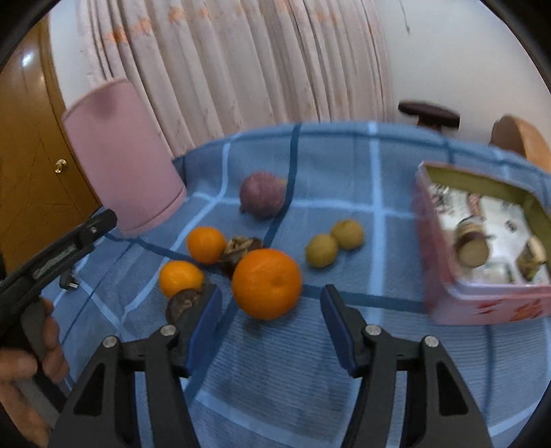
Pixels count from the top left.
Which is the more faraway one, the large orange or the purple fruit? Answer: purple fruit
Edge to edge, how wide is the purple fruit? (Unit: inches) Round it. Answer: 2
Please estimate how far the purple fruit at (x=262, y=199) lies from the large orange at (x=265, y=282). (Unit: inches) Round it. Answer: 4
